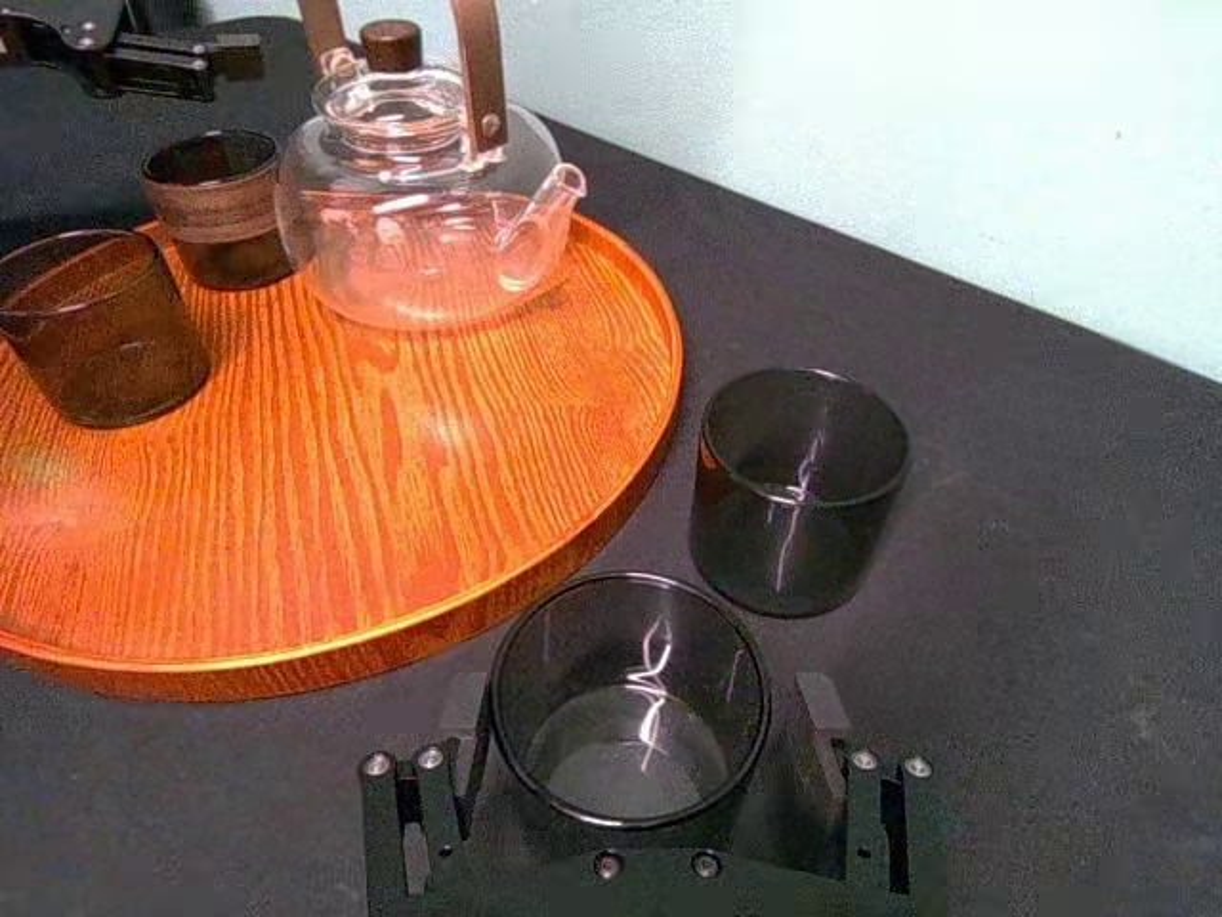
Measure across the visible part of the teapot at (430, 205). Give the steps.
True span ≈ 11.5 cm
Endpoints: (430, 65), (430, 327)
Span in pixels = 327 - 65 = 262 px
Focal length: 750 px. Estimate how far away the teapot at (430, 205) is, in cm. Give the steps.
Depth = focal length * true span / span in pixels = 750 * 11.5 / 262 = 32.9 cm
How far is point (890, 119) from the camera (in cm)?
39.7
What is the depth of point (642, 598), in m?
0.201
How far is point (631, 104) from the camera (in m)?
0.520
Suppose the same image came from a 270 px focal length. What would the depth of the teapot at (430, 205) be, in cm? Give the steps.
Depth = focal length * true span / span in pixels = 270 * 11.5 / 262 = 11.9 cm
